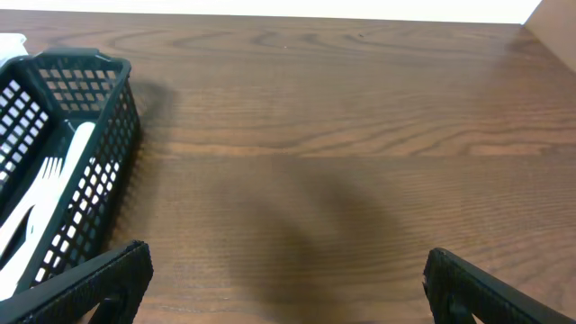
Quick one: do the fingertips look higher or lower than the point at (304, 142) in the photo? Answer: The fingertips are lower in the photo.
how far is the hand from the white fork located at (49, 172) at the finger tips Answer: 329 millimeters from the fingertips.
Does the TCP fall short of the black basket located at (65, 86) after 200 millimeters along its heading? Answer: yes
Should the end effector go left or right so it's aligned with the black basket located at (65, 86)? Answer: Left, no doubt.
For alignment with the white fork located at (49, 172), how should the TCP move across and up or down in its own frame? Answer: Shift 252 millimeters to the left and 67 millimeters down.
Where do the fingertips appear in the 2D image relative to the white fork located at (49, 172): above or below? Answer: In the 2D image, the fingertips are below the white fork located at (49, 172).
